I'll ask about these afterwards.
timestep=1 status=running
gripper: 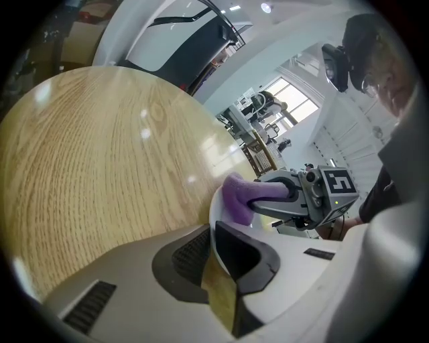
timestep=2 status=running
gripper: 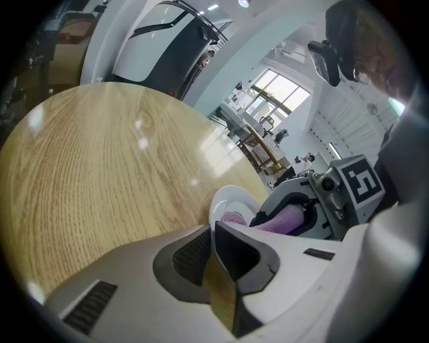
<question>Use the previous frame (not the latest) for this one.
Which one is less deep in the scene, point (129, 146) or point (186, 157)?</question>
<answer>Point (129, 146)</answer>
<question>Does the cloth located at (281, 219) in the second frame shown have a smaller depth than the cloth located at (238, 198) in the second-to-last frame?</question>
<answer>Yes</answer>
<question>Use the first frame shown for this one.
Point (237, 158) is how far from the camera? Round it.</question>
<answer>33 centimeters</answer>
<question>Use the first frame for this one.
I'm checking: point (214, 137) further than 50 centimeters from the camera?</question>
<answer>No</answer>
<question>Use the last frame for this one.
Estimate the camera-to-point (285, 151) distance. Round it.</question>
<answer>438 centimeters</answer>
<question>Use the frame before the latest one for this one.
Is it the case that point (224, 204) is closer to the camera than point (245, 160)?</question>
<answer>Yes</answer>
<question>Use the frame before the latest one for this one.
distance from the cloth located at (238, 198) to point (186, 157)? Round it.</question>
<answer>10 centimeters</answer>
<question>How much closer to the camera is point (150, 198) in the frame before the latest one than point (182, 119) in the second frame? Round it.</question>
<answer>16 centimeters</answer>
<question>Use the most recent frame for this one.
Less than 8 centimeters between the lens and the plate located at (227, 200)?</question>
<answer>No</answer>
